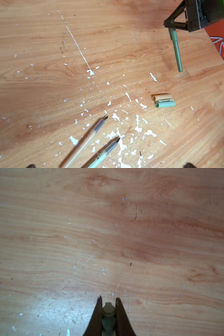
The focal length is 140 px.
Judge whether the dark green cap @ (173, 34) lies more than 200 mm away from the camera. yes
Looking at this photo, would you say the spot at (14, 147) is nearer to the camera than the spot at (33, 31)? yes
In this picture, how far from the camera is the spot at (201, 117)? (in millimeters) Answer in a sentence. The spot at (201, 117) sits 417 mm from the camera.
